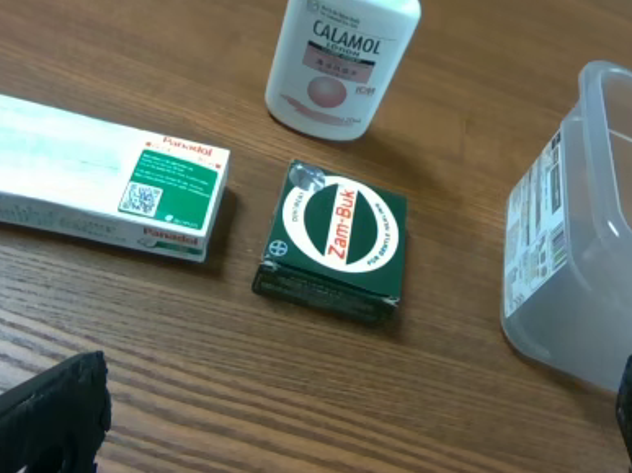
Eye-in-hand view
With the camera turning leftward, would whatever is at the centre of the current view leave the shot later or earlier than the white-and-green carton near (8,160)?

earlier

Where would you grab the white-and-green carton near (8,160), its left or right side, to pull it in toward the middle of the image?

right

